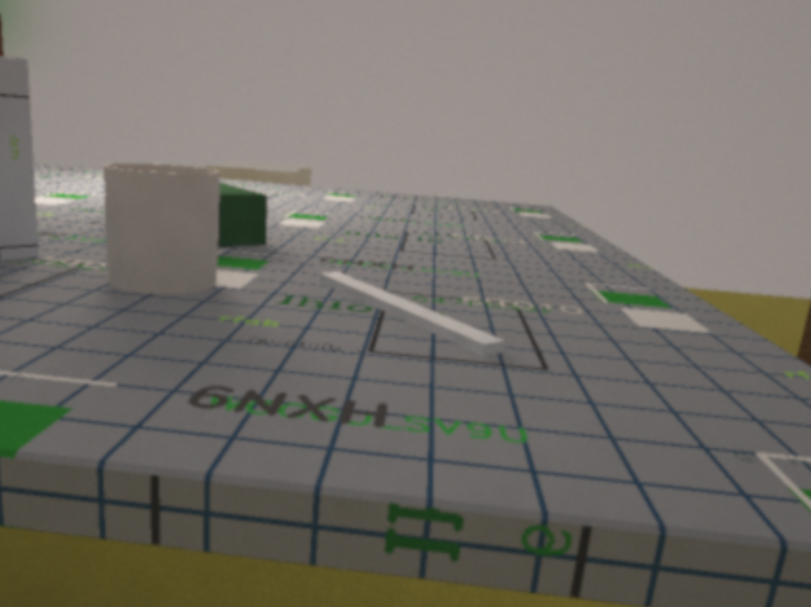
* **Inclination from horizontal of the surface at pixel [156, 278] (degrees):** 88
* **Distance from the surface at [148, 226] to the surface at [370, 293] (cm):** 14.7
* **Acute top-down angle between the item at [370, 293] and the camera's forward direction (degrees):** 38
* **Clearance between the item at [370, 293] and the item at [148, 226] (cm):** 7.5
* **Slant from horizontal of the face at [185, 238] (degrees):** 89
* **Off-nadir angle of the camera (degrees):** 76
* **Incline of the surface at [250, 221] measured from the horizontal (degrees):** 90
